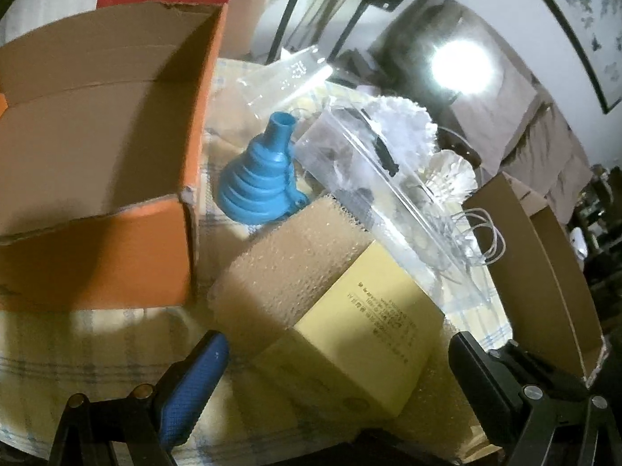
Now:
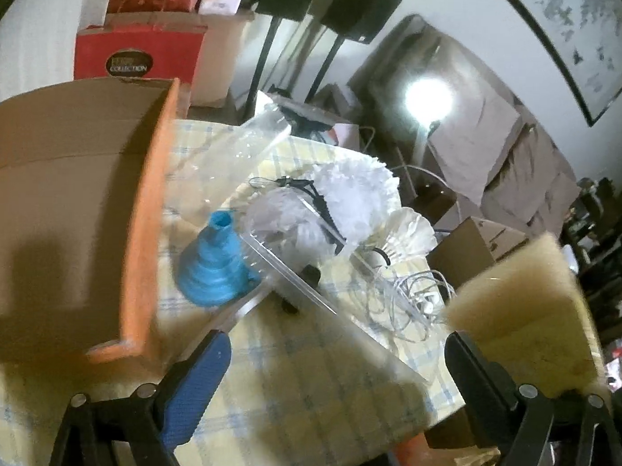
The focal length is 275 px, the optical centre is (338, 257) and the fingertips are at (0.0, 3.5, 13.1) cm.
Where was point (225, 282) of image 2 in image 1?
[276, 194]
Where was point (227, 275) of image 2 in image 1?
[280, 187]
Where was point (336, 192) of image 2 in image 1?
[385, 122]
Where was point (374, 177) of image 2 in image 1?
[417, 118]
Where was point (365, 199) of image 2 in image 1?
[410, 135]
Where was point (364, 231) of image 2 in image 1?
[413, 162]
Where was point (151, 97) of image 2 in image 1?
[194, 23]
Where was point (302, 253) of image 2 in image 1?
[354, 176]
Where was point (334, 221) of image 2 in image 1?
[387, 147]
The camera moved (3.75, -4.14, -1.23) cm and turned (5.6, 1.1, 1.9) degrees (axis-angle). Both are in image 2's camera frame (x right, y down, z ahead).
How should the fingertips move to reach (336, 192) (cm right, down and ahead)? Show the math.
In image 1: (385, 122)
Lens distortion: too large to triangulate
Estimated depth ≈ 25.3 cm
Right of the camera = (x - centre x) × depth / focal length = (336 - 338) × 25.3 / 275 = -0.2 cm
Down from the camera = (y - centre y) × depth / focal length = (192 - 257) × 25.3 / 275 = -6.0 cm
Offset = (right, down, depth) - fingertips = (-0.2, -6.0, 25.3) - (0.0, 3.5, 13.1) = (-0.2, -9.5, 12.2) cm
Would the fingertips close on that exact spot? no
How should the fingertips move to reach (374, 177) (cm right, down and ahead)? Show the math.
In image 1: (417, 118)
Lens distortion: too large to triangulate
Estimated depth ≈ 29.6 cm
Right of the camera ≈ 4.1 cm
Down from the camera ≈ -8.9 cm
Offset = (right, down, depth) - fingertips = (4.1, -8.9, 29.6) - (0.0, 3.5, 13.1) = (4.1, -12.4, 16.5) cm
Would the fingertips close on that exact spot? no
